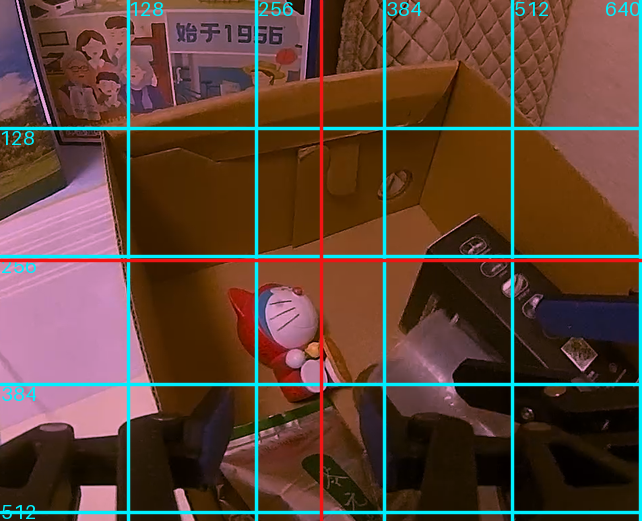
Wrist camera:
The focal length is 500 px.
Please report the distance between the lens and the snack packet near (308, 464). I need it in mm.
226
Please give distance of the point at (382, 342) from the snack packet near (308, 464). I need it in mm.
104
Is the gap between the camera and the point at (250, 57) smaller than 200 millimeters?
No
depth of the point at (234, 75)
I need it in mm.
350
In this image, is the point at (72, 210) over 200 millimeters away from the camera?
Yes
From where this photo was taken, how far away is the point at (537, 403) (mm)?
139
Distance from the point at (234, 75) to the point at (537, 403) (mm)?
306
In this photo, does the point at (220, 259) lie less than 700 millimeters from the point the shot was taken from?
Yes
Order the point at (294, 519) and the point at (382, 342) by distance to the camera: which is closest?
point at (294, 519)
